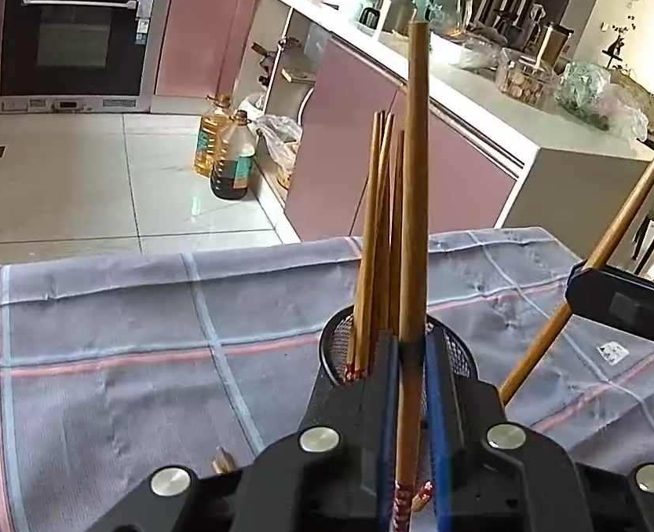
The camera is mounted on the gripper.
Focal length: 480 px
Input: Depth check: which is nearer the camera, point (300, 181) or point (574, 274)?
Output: Point (574, 274)
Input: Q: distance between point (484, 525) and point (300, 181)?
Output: 1.534 meters
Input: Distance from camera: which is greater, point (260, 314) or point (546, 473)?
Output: Point (260, 314)
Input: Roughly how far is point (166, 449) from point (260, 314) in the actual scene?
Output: 0.143 meters
